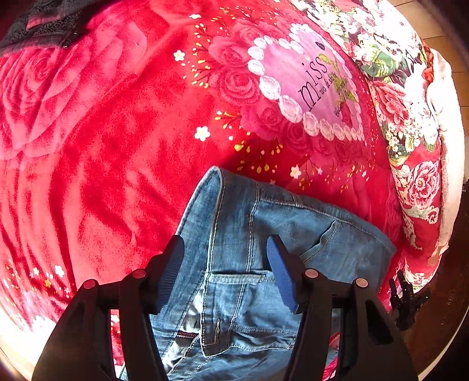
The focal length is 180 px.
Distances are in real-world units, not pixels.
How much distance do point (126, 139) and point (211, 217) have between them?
0.094m

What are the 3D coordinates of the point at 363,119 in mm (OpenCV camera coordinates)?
(247, -132, 236)

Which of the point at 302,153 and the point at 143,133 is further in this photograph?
the point at 302,153

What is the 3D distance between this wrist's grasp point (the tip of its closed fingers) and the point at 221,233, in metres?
0.013

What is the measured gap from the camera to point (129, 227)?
12.9cm

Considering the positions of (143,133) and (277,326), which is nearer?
(143,133)

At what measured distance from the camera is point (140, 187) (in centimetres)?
13.0

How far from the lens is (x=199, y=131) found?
0.142m

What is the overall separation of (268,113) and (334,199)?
139 mm

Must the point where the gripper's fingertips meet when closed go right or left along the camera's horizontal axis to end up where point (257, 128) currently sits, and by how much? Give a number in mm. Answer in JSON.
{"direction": "right", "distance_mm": 28}

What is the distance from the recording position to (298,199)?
0.535ft

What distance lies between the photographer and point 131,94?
120 millimetres

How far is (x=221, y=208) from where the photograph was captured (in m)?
0.139

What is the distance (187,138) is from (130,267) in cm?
12.0

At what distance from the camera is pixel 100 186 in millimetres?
118

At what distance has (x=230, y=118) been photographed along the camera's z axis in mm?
150

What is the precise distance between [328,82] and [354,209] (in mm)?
198

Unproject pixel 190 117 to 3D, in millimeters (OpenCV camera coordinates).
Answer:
(-30, -62, 139)

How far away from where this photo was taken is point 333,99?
0.201 meters

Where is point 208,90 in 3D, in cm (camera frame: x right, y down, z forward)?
(-1.7, -9.0, 14.2)

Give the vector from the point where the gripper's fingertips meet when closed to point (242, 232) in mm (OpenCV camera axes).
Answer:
(13, 0, 18)

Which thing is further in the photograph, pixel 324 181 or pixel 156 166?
pixel 324 181

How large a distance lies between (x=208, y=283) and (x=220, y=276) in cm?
1.3

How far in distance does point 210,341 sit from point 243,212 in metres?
0.152

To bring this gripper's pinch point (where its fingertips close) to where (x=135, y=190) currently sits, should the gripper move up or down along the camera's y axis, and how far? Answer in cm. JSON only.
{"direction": "up", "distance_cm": 3.6}
